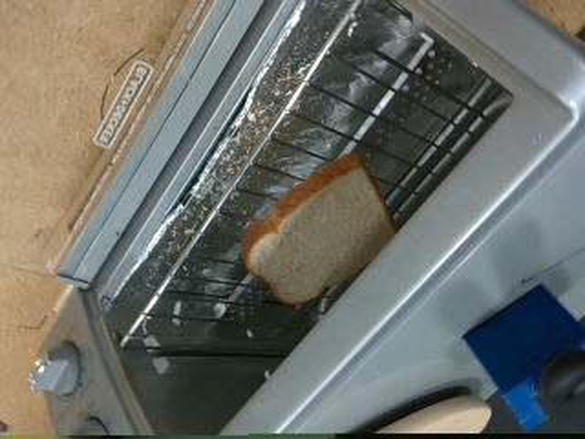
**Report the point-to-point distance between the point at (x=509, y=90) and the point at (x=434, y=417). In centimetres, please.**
19.2 cm

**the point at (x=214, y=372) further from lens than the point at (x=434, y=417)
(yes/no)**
yes

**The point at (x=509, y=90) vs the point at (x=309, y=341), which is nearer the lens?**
the point at (x=509, y=90)

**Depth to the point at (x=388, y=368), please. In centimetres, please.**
28.5 cm

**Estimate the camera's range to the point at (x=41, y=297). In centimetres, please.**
49.8 cm

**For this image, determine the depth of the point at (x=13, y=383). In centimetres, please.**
56.5 cm

